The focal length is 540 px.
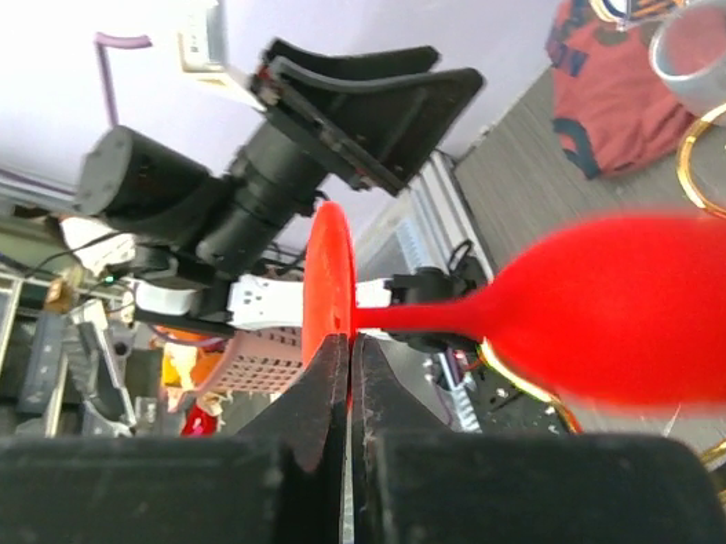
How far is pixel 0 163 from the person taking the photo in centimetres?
70.2

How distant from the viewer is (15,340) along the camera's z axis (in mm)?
3848

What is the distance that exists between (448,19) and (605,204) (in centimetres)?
31.3

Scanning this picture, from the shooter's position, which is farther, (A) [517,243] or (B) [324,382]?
(A) [517,243]

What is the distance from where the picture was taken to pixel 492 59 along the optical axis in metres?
0.748

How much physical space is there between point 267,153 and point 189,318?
0.338m

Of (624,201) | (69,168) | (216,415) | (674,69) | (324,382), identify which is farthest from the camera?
(216,415)

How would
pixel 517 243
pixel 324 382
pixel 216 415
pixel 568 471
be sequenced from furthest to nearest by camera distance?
pixel 216 415 → pixel 517 243 → pixel 324 382 → pixel 568 471

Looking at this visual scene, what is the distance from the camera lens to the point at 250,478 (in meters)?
0.034

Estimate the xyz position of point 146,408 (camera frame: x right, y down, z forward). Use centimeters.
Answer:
(-154.1, 97.3, 381.8)

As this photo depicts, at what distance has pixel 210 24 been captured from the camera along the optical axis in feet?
0.980

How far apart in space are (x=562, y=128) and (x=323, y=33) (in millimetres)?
311

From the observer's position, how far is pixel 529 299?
0.147 m

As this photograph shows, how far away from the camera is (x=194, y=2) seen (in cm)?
29.5

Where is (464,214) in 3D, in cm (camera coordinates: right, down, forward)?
(14.2, -8.0, 75.5)

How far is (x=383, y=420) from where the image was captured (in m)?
0.085

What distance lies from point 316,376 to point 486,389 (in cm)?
56.5

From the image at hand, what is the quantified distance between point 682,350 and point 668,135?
457 millimetres

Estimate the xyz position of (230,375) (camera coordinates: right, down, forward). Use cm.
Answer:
(-23.0, 18.0, 93.7)

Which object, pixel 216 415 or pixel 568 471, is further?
pixel 216 415

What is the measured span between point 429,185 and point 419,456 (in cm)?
82.4

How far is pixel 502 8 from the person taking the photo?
27.33 inches

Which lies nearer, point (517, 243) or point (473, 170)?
point (517, 243)
